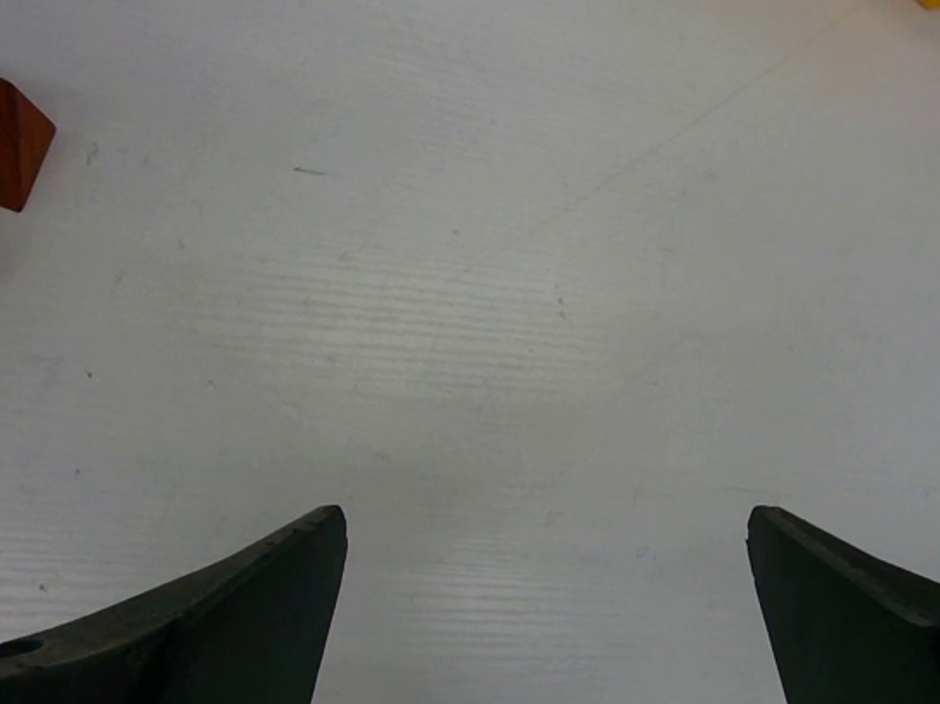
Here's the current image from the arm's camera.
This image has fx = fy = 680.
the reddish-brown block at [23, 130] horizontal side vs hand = left
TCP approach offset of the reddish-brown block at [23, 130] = 98 mm
